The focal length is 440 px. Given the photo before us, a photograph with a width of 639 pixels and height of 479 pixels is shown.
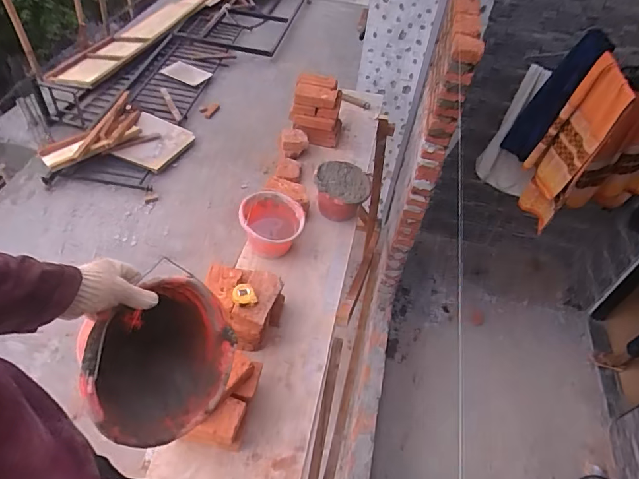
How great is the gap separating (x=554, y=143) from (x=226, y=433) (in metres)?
1.755

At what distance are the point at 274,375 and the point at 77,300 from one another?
3.034 ft

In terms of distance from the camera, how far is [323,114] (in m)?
2.049

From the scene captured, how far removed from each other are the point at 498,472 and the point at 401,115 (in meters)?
2.096

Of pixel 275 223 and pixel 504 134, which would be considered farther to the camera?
pixel 504 134

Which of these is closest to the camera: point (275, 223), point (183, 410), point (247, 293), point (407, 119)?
point (183, 410)

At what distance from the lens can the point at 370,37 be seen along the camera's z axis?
2.570m

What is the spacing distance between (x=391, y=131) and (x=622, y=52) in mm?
1222

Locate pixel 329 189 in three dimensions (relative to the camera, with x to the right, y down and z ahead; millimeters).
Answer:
(39, -202, 1796)

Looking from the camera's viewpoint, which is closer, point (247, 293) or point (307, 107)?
point (247, 293)

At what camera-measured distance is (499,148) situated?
227.5 centimetres

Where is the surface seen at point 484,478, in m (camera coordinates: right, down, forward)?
(0.858, 1.246, 2.310)

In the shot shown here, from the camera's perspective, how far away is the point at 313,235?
176.2 cm

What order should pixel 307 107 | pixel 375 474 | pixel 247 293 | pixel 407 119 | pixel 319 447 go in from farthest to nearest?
1. pixel 407 119
2. pixel 375 474
3. pixel 307 107
4. pixel 319 447
5. pixel 247 293

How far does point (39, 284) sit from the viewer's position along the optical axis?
0.491 meters

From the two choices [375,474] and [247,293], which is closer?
[247,293]

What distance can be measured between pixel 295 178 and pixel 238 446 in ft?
3.611

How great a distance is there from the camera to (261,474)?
3.911 ft

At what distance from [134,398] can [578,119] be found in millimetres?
1972

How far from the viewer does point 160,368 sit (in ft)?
2.590

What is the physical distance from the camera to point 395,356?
283.2 cm

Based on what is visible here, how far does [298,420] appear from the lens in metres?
1.312

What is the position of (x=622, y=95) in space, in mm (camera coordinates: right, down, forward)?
(1133, -536, 1657)
